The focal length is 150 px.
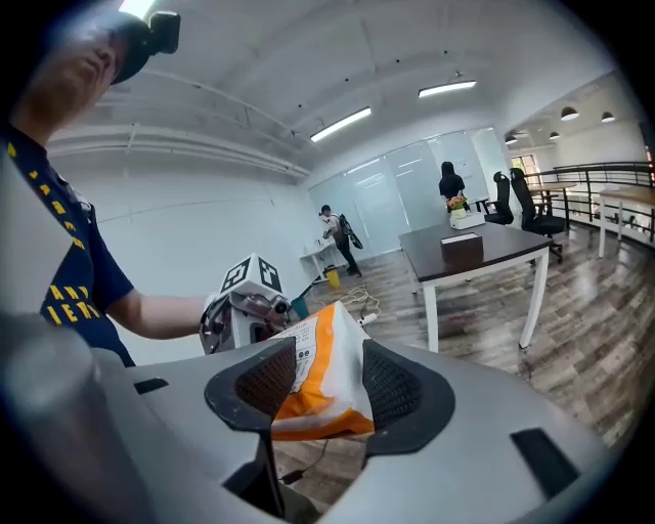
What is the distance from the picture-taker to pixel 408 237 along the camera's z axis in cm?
137.7

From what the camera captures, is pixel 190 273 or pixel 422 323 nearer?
pixel 422 323

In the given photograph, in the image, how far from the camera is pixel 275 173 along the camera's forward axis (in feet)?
10.454

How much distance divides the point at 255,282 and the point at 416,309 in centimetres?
172.0

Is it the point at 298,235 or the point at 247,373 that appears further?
the point at 298,235

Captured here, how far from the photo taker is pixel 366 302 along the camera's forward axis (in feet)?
6.574

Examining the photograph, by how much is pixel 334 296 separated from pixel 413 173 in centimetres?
319.9

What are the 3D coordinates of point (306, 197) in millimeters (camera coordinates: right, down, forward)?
(-623, -1810, 3987)

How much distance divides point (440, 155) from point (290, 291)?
14.265 ft

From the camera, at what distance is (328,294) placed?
8.968 ft

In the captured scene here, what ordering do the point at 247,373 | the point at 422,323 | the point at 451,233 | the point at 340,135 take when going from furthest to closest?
the point at 340,135 → the point at 422,323 → the point at 451,233 → the point at 247,373

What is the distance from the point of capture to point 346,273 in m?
3.437

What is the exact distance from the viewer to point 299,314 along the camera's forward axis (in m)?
2.223

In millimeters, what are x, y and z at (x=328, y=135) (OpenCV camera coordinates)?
(-35, -3167, 3184)

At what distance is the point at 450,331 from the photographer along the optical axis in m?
1.025

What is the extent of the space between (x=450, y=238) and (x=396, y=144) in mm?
3476

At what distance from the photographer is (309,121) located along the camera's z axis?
249.6 centimetres

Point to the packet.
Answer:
(325,380)
